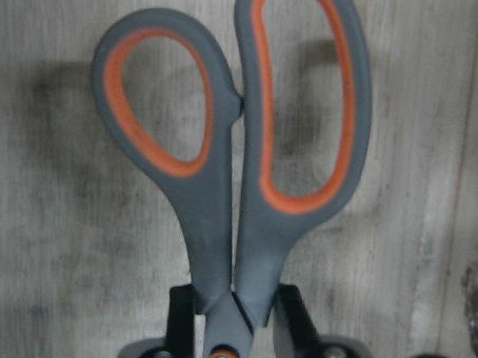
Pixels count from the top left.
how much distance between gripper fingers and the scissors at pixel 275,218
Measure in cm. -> 4.6
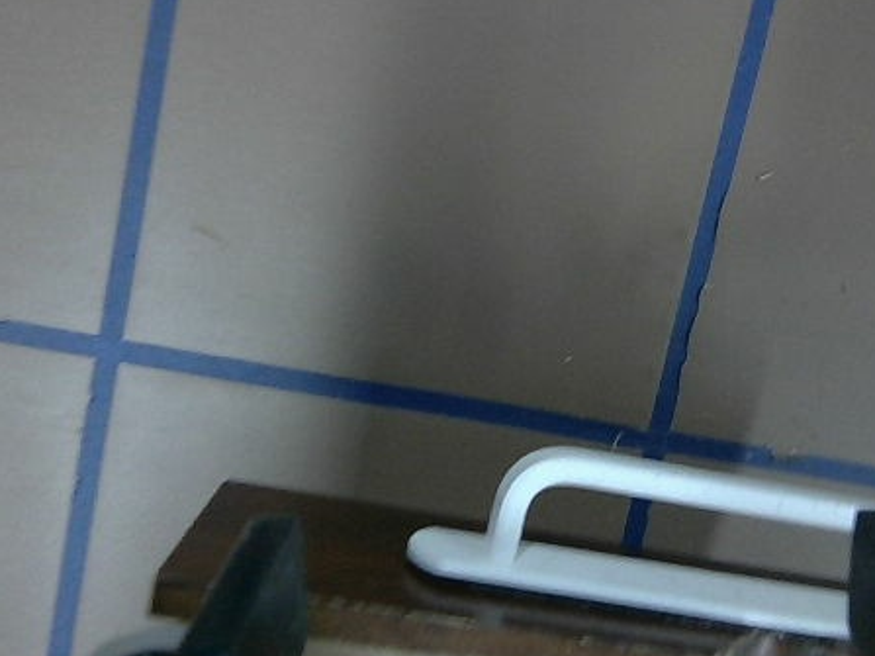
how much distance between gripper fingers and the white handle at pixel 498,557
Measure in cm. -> 9.1
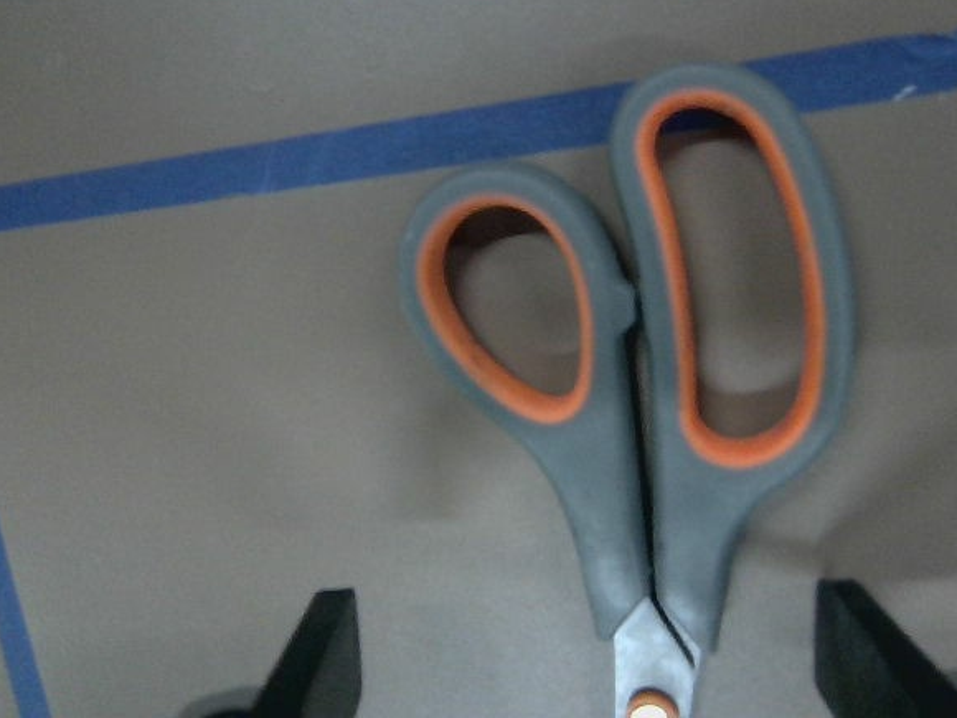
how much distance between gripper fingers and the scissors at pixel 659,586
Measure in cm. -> 2.1
